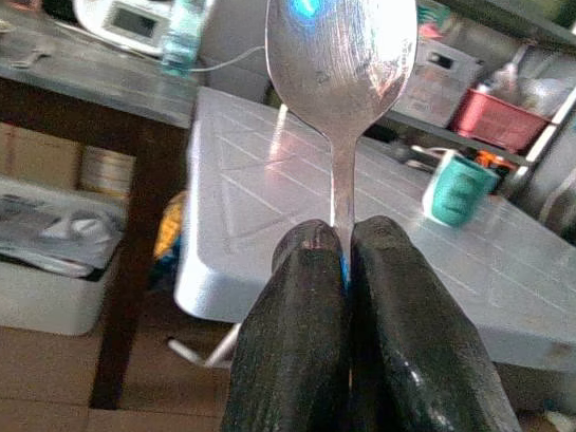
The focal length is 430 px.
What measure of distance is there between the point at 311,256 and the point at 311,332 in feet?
0.060

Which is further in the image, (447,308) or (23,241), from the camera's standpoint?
(23,241)

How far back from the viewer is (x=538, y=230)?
83.5cm

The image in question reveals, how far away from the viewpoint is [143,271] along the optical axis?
0.815m

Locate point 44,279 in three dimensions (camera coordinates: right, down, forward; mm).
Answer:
(-556, 145, 994)

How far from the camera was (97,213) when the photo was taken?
113.0 cm

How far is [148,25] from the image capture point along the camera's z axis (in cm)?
96.3

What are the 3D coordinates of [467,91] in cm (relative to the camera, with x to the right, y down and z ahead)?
(47.6, -33.1, 110.9)

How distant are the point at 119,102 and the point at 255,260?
1.408ft

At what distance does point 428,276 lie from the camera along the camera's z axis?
2.86 inches

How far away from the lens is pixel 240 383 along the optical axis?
0.060 meters

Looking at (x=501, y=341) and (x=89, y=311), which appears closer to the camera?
(x=501, y=341)

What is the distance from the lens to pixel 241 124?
2.455 ft

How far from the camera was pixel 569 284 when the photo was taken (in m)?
0.585

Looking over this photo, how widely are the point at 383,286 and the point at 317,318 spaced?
0.013 meters

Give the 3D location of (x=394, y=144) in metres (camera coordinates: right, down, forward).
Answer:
(0.240, -0.162, 0.946)

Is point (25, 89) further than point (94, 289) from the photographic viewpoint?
No

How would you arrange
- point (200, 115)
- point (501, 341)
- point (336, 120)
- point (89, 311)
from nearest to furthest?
point (336, 120)
point (501, 341)
point (200, 115)
point (89, 311)

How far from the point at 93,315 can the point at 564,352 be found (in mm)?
1047

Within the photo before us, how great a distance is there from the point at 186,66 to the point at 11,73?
0.384 metres

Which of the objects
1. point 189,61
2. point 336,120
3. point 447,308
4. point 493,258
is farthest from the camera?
point 189,61

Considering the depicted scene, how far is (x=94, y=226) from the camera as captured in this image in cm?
105.9

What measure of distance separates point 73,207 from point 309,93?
115.4 centimetres
